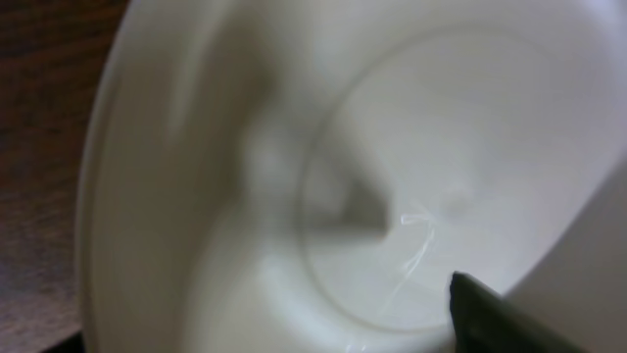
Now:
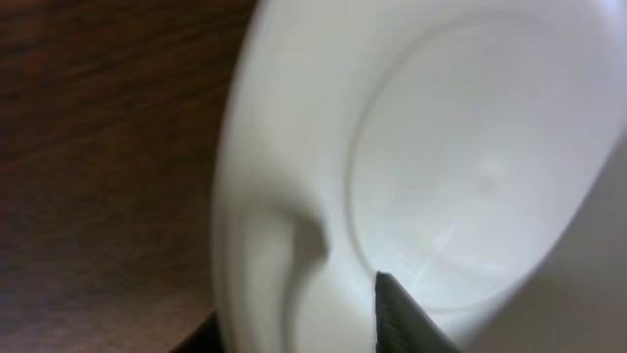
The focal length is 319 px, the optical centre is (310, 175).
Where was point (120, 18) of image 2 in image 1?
out of view
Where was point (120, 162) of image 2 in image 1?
out of view
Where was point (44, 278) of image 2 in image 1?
out of view
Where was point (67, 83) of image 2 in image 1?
out of view
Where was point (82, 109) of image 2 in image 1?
out of view
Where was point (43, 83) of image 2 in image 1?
out of view
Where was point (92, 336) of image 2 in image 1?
out of view
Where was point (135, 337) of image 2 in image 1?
out of view
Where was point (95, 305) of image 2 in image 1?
out of view
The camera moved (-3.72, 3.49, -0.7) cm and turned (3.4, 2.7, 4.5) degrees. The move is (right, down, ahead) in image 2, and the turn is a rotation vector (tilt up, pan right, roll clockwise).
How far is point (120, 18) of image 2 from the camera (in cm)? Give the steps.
In image 1: out of view, so can't triangulate
Estimated depth ≈ 7.9 cm
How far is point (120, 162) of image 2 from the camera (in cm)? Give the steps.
In image 1: out of view, so can't triangulate
Estimated depth ≈ 8.6 cm
